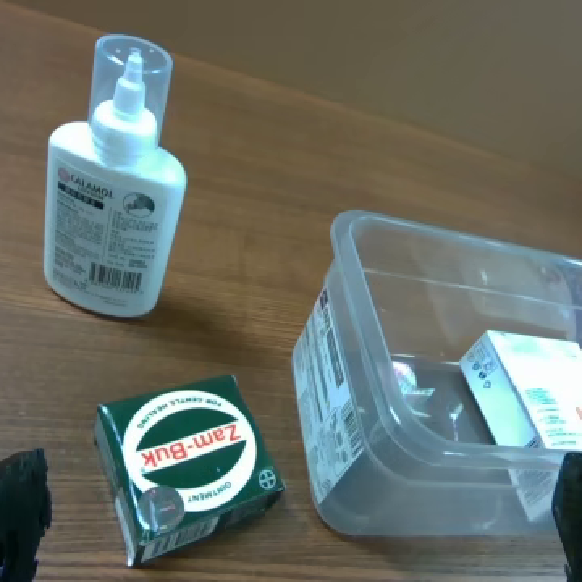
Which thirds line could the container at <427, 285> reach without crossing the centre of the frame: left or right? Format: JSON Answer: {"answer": "right"}
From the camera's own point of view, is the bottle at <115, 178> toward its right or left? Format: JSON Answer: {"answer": "left"}
